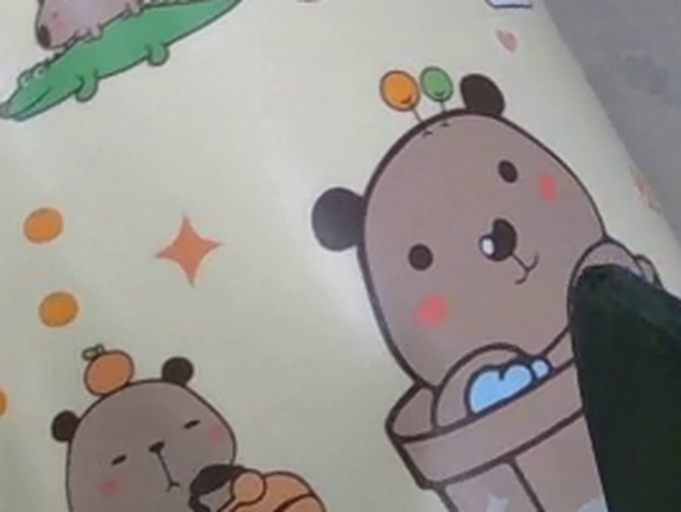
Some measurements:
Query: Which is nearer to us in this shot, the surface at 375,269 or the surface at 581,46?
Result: the surface at 375,269
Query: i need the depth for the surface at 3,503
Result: 17.7 cm
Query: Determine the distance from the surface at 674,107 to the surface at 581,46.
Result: 4.3 cm
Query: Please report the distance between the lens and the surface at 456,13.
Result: 20.2 cm
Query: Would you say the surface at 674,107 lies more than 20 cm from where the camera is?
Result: yes
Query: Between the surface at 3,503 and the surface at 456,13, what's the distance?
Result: 11.6 cm
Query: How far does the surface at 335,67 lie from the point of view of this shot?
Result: 18.5 cm
